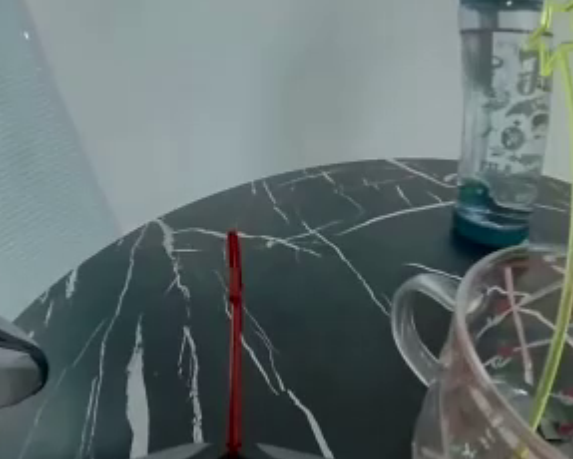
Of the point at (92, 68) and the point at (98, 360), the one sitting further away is the point at (92, 68).
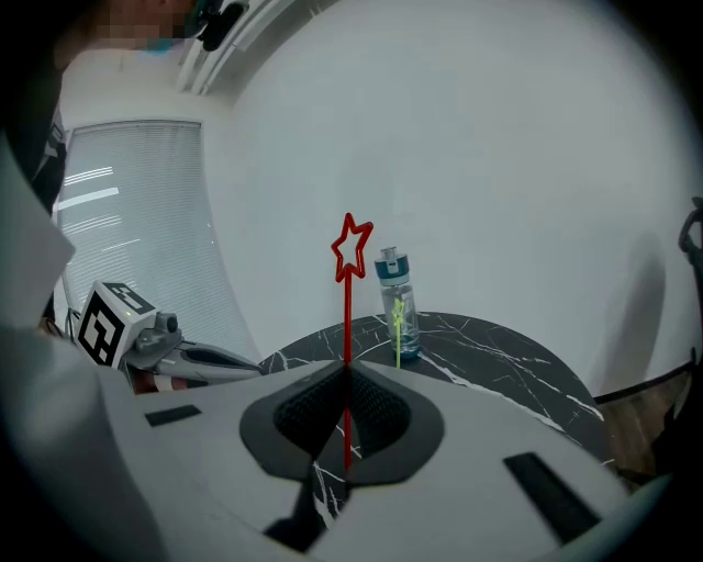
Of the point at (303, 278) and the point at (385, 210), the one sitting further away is the point at (303, 278).
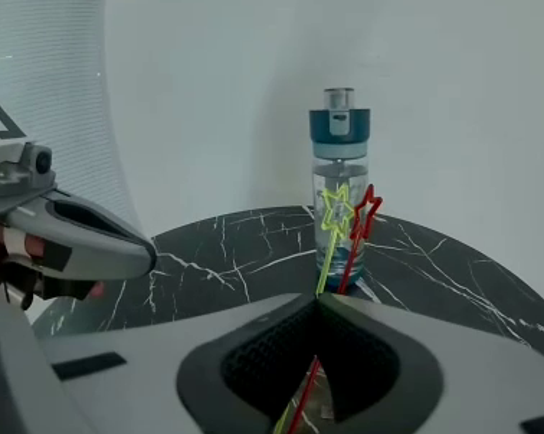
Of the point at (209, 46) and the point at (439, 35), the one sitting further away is the point at (209, 46).
